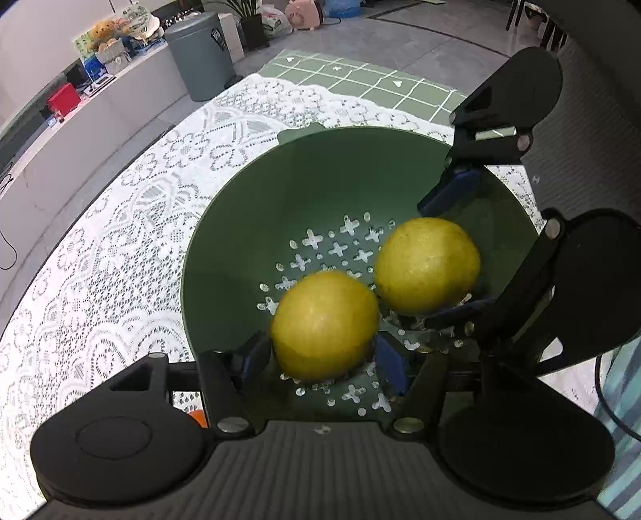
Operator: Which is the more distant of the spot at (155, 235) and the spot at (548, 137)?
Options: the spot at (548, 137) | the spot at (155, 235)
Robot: the spot at (155, 235)
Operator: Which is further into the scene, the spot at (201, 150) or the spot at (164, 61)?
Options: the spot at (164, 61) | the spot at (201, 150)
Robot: the spot at (164, 61)
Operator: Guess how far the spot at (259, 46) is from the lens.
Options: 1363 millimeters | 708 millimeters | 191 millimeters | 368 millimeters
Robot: 1363 millimeters
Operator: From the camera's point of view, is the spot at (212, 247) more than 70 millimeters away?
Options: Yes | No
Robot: Yes
